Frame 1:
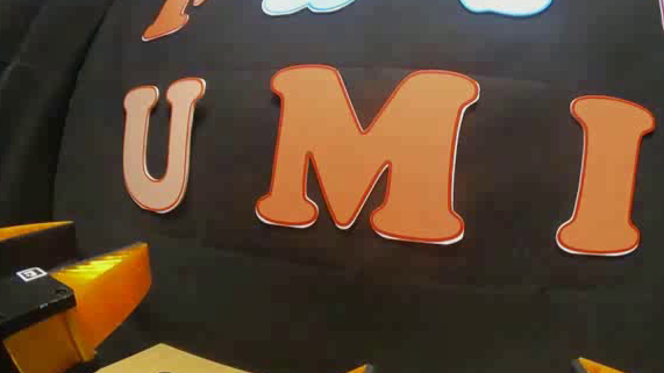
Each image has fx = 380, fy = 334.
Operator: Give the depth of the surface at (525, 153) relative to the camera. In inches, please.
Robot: 20.8
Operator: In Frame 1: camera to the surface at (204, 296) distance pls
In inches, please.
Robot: 29.9
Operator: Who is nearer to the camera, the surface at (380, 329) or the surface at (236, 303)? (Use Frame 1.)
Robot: surface at (380, 329)
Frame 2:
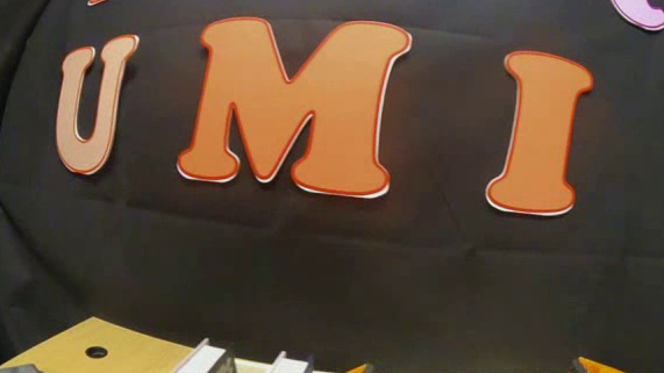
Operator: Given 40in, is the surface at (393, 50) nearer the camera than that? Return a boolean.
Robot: True
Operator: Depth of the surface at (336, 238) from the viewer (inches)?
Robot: 23.7
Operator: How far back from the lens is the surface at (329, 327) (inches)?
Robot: 24.8
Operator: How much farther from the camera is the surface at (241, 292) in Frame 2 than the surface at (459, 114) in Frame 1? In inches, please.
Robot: 3.6
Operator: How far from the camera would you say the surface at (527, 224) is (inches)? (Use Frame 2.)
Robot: 21.3
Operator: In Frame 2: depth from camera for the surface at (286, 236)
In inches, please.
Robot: 24.3
